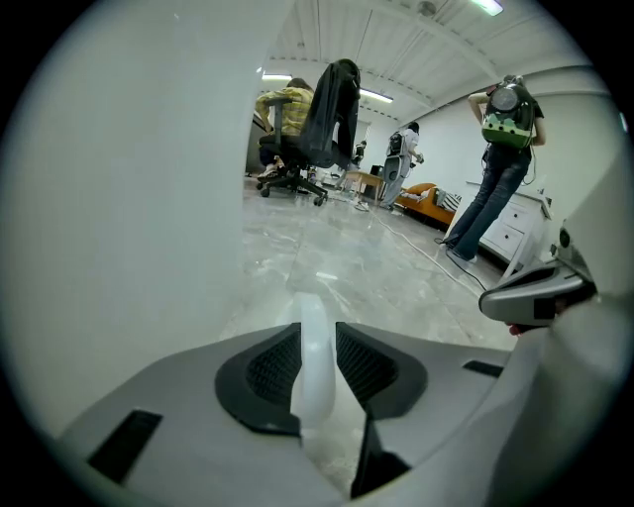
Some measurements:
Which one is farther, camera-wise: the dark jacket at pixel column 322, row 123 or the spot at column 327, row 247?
dark jacket at pixel column 322, row 123
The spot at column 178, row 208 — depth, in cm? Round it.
8
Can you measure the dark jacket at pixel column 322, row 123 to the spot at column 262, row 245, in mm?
816
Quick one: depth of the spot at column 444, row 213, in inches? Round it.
66
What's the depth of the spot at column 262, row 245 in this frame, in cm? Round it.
38
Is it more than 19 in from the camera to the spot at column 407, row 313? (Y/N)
N.
